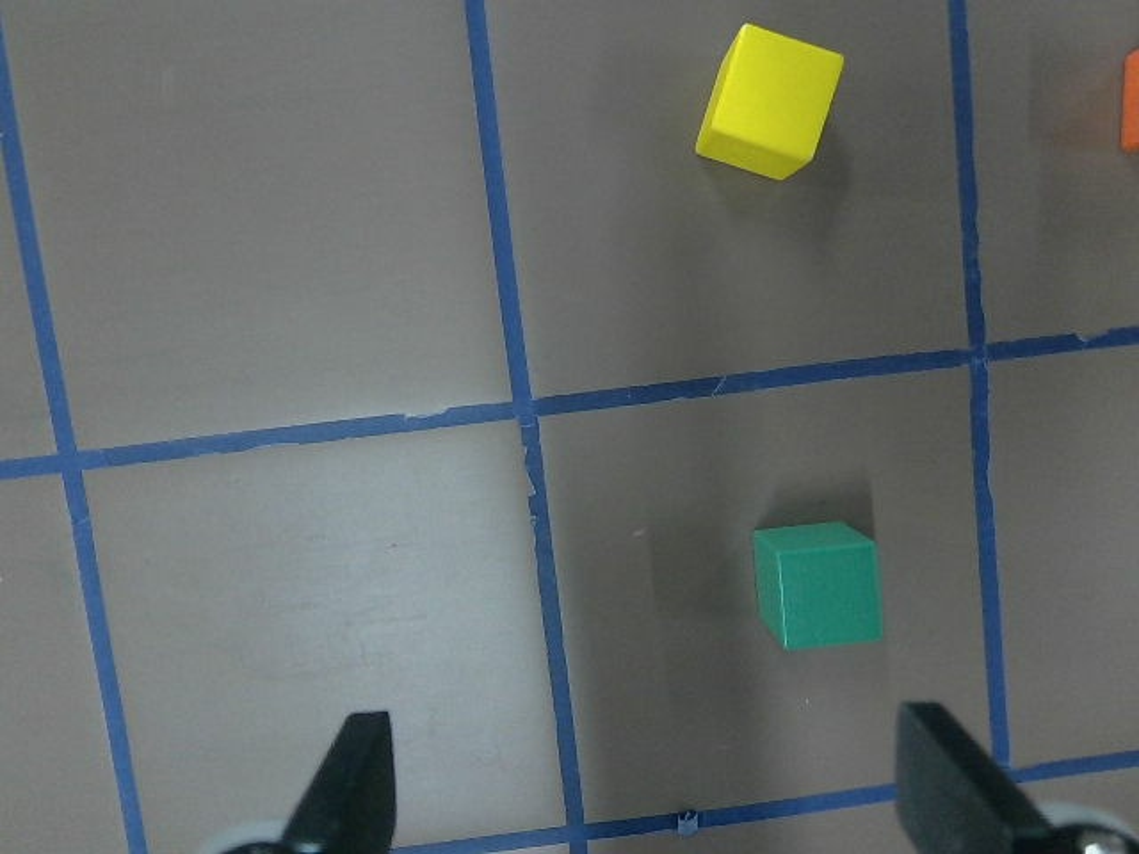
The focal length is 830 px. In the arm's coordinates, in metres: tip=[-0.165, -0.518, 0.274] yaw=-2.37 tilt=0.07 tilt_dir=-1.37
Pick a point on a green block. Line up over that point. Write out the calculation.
Green block: at (815, 570)
Where the gripper would land: (583, 508)
Error right in the image ≈ 0.109 m
Error up in the image ≈ -0.025 m
Image right, in the arm's axes = (cos(yaw), sin(yaw)) = (cos(-2.37), sin(-2.37)) = (-0.717, -0.697)
Image up, in the arm's axes = (-sin(yaw), cos(yaw)) = (0.697, -0.717)
Move = error right × image right + error up × image up = 0.109 × (-0.717, -0.697) + (-0.025) × (0.697, -0.717) = (-0.096, -0.058) m
Target = tip + move = (-0.165, -0.518) + (-0.096, -0.058) = (-0.261, -0.576) m
Distance to move = √((-0.096)² + (-0.058)²) = 0.112 m
Lined up to begin with (within 0.02 m)? 0.112 ≥ 0.02, so no
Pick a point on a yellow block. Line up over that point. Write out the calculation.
Yellow block: at (776, 80)
Where the gripper would land: (583, 508)
Error right in the image ≈ 0.088 m
Error up in the image ≈ 0.201 m
Image right, in the arm's axes = (cos(yaw), sin(yaw)) = (cos(-2.37), sin(-2.37)) = (-0.717, -0.697)
Image up, in the arm's axes = (-sin(yaw), cos(yaw)) = (0.697, -0.717)
Move = error right × image right + error up × image up = 0.088 × (-0.717, -0.697) + 0.201 × (0.697, -0.717) = (0.077, -0.205) m
Target = tip + move = (-0.165, -0.518) + (0.077, -0.205) = (-0.088, -0.723) m
Distance to move = √(0.077² + (-0.205)²) = 0.219 m
Lined up to begin with (within 0.02 m)? 0.219 ≥ 0.02, so no
